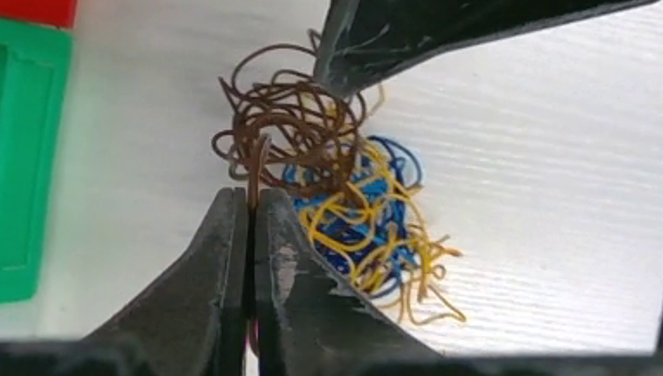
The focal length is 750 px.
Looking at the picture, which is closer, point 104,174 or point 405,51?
point 405,51

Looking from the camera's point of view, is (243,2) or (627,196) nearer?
(243,2)

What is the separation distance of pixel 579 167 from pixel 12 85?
0.26 metres

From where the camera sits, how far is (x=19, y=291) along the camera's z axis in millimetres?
322

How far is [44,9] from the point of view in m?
0.30

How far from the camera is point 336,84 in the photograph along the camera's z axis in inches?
6.89

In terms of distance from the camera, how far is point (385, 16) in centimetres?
15.8

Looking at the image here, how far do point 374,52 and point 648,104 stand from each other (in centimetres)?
24.1

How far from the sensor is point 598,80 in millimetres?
361

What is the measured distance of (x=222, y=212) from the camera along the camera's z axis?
12.5cm

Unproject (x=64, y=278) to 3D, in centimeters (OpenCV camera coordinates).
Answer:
(-12.9, 4.3, 35.7)

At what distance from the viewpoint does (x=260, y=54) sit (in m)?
0.35

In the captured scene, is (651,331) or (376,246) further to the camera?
(651,331)

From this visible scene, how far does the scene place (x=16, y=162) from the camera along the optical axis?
0.31 metres

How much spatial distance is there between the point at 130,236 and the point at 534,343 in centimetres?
19.9

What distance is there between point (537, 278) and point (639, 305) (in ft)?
0.16

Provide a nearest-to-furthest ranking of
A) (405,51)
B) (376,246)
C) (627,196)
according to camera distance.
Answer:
(405,51)
(376,246)
(627,196)

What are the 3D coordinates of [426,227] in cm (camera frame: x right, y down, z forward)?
(4.4, 1.8, 36.4)

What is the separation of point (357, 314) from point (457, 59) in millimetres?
286

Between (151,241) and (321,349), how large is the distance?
297mm

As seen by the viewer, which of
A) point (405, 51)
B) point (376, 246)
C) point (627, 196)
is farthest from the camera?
point (627, 196)

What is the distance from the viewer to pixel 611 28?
35.8 cm

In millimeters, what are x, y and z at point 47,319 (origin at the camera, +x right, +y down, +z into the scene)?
(-138, 63, 359)
